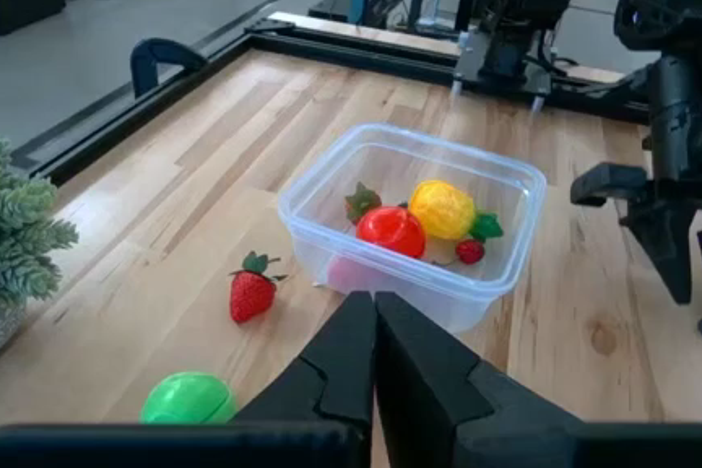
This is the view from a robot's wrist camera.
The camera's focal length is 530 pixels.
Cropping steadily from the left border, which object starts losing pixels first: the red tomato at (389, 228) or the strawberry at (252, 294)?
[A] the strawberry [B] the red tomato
A
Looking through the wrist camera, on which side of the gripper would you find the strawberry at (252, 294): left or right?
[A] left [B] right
A
